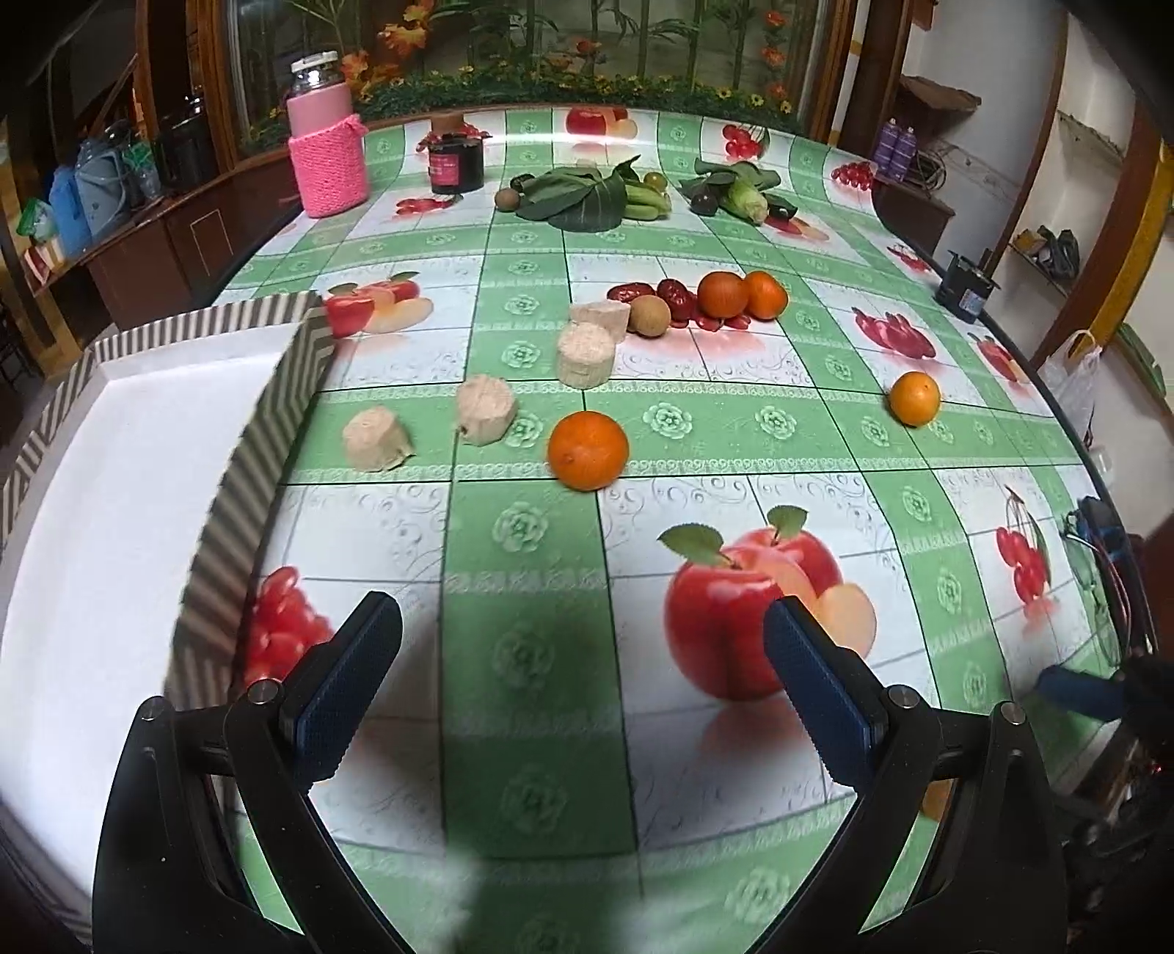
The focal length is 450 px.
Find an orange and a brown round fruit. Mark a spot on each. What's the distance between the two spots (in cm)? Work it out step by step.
Orange: pixel (587, 451), depth ≈ 16.7 cm
Brown round fruit: pixel (649, 321), depth ≈ 23.4 cm
Difference in the image plane ≈ 8.3 cm
Depth difference = 23.4 − 16.7 = 6.7 cm
Total distance = √(difference in the image plane² + depth difference²) = √(8.3² + 6.7²) = 10.7 cm
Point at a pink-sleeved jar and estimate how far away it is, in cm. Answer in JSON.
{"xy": [326, 139], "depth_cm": 29.4}
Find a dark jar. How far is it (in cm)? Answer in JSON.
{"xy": [456, 156], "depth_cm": 35.4}
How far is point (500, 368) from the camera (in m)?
0.225
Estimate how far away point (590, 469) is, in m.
0.169
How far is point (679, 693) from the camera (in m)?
0.137
